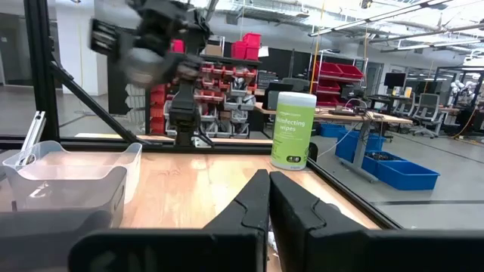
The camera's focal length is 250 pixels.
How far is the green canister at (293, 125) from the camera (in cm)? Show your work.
Actual span ≈ 21.1 cm
Edges: (287, 168), (298, 93)
Apparent span = sqrt((298 - 287)^2 + (168 - 93)^2) = 76 px
Distance = focal length * actual span / apparent span = 250 * 21.1 / 76 = 69.4 cm
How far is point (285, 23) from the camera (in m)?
4.600
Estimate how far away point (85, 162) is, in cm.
62.7
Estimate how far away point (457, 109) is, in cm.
476.1
